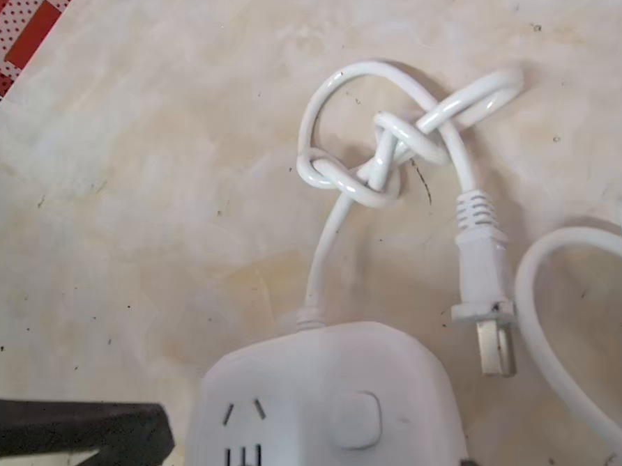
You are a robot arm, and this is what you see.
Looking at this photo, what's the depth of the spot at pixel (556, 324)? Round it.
6 inches.
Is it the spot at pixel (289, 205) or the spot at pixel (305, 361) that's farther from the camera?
The spot at pixel (289, 205).
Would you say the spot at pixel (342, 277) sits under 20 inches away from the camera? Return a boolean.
True
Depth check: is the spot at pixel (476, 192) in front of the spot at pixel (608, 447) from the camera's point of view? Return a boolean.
False
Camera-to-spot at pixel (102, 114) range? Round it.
14 inches.
